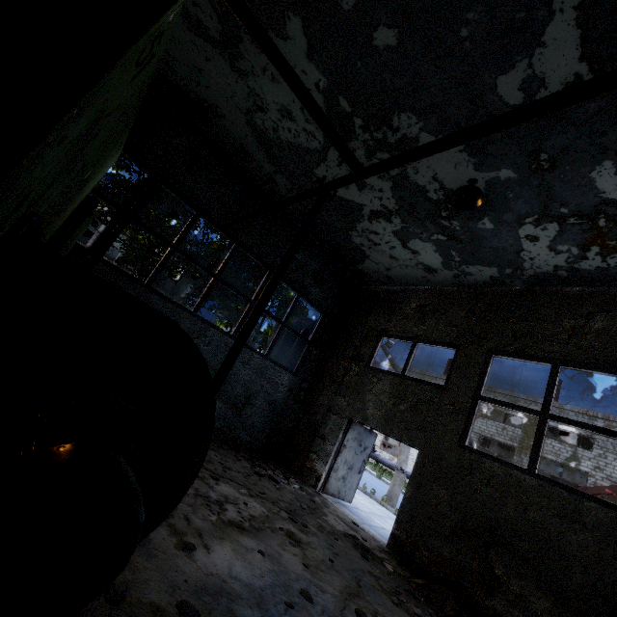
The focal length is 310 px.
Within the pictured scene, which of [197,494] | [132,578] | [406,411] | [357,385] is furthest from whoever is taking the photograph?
[357,385]

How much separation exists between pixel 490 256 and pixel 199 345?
7.67 m

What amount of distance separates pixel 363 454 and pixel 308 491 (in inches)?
88.5

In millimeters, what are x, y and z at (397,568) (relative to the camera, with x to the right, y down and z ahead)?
(1706, 4971, 5902)

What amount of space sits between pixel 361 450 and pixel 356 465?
17.2 inches

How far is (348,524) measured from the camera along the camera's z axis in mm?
7047

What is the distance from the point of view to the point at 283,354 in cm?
1215

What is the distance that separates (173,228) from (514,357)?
11637 mm

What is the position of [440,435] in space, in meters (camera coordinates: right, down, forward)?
(3.12, 3.00, 7.30)

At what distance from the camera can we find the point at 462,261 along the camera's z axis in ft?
26.5

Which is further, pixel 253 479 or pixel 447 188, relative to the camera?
pixel 253 479

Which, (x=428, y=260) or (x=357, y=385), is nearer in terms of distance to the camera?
(x=428, y=260)

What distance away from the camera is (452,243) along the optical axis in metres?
7.62

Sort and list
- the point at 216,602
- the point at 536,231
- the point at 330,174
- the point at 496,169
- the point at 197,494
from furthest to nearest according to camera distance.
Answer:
the point at 330,174 > the point at 536,231 > the point at 496,169 > the point at 197,494 > the point at 216,602

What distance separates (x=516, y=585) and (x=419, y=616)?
213 centimetres

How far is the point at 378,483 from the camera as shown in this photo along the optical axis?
19.0m

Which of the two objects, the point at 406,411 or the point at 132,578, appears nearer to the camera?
the point at 132,578

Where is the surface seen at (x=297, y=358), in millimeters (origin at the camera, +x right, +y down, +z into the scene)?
(-409, 1832, 11383)

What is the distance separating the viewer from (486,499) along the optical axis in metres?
6.10

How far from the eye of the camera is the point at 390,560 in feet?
20.1

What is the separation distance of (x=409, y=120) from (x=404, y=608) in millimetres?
7656

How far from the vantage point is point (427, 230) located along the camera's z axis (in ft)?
25.0

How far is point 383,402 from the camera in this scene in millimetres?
8773
